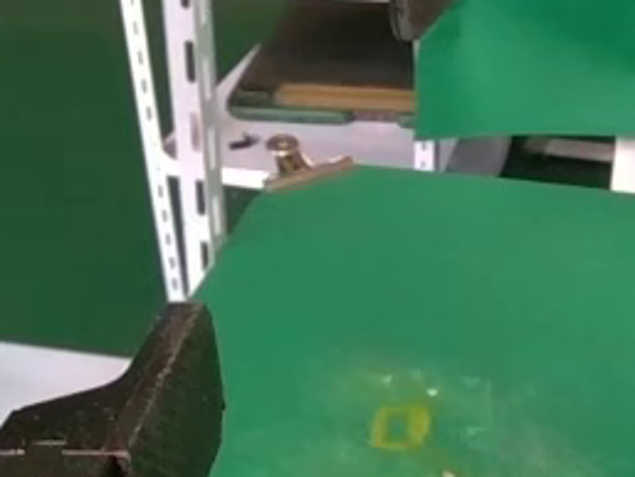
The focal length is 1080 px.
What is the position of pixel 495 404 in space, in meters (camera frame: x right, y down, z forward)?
(0.102, 0.094, 0.602)

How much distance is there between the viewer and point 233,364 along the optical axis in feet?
2.10

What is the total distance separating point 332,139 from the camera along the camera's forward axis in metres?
1.88

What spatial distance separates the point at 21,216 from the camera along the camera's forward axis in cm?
235.5

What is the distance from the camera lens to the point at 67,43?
3076 millimetres

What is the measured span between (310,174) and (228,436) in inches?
11.07

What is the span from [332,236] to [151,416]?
619 mm

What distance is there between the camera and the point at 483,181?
0.81 meters

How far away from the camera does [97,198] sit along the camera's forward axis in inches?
94.34

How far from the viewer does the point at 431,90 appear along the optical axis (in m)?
1.35

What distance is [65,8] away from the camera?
3.27m

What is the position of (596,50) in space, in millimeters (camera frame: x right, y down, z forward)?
(352, -237, 1322)

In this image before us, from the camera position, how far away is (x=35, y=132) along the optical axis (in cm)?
265.0

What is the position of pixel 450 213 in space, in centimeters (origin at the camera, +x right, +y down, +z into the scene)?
(9.8, -1.8, 76.9)
